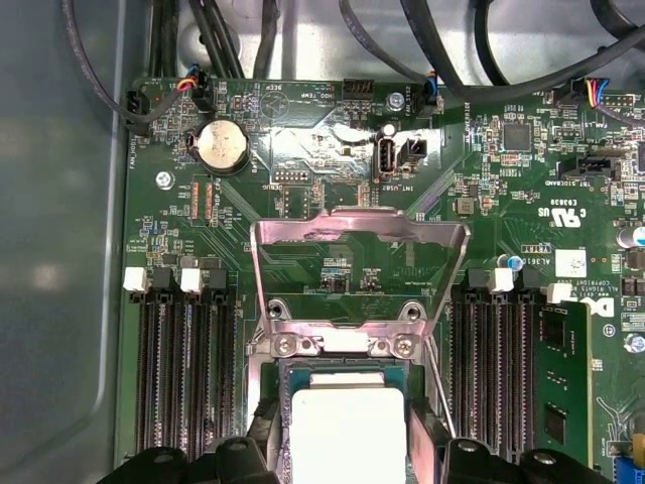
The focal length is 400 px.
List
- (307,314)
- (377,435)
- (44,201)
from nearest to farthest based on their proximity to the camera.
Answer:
(44,201)
(377,435)
(307,314)

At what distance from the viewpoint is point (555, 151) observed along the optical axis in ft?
0.552

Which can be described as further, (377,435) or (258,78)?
(258,78)

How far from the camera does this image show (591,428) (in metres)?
0.130

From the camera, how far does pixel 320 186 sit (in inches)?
6.52

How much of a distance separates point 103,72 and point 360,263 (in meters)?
0.123

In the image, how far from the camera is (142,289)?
5.74 inches

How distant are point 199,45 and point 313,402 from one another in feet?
0.535

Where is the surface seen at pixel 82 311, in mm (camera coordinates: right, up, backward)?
(-83, -22, -138)

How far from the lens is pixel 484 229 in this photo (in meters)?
0.166

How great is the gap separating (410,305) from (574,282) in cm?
7.1

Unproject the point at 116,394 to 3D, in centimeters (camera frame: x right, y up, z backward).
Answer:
(-8.2, -5.9, -15.8)

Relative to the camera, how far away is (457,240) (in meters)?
0.165

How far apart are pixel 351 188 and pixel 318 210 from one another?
16 mm

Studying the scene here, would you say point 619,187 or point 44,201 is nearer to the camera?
point 44,201

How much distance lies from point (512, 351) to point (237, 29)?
0.186 m

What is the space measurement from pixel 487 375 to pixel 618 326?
0.198ft

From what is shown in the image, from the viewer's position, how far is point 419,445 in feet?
0.424

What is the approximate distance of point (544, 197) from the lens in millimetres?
167

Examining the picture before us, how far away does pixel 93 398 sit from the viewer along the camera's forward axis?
14.6 centimetres

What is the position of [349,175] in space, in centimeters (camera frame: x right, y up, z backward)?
(1.2, 3.0, -16.6)

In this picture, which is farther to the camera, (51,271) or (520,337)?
(520,337)

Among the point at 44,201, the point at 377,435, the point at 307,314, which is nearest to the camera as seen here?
the point at 44,201
